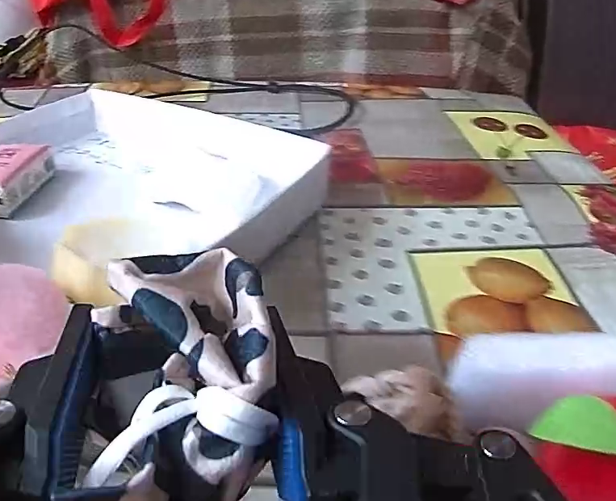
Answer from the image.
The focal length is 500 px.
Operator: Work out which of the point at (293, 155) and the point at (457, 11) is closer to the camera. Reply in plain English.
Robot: The point at (293, 155), I think.
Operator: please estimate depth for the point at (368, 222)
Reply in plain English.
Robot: I'd say 326 mm.
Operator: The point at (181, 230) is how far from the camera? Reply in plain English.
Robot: Estimated at 294 mm.
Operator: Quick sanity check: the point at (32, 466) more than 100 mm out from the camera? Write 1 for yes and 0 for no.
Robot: 0
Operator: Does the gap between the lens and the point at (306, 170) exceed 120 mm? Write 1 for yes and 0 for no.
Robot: 1
